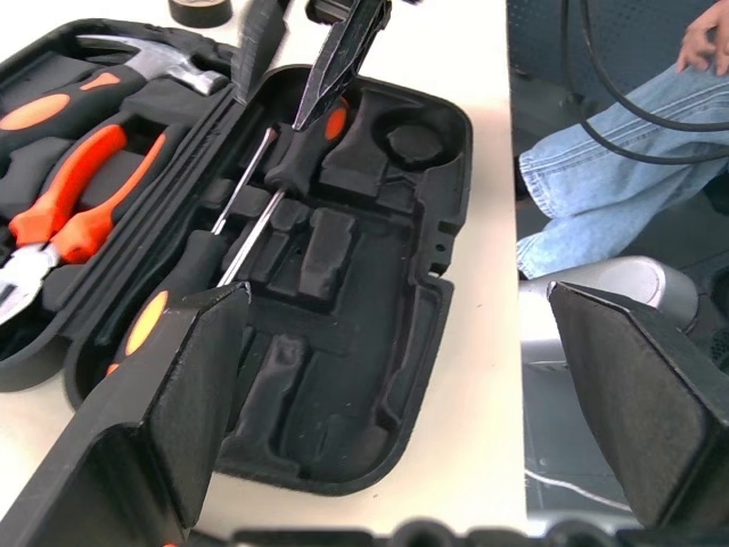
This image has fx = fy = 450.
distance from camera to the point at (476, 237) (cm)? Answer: 27
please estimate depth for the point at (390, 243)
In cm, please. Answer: 25
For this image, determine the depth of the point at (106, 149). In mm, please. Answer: 246
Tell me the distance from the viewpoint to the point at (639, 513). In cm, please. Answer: 7
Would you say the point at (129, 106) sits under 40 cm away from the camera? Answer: Yes.
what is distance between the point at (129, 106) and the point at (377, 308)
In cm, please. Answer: 19
